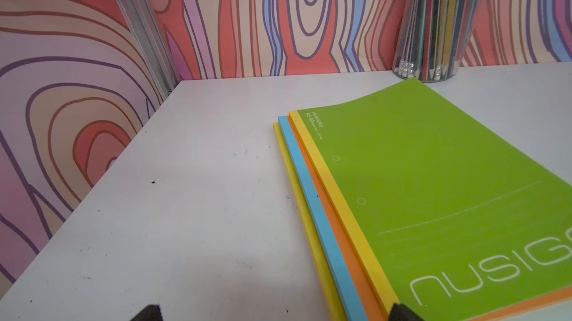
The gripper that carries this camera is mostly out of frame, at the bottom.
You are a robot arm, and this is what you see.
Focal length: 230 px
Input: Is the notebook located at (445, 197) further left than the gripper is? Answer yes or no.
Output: No.
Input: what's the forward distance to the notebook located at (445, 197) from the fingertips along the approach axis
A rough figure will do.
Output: The notebook located at (445, 197): 9cm.
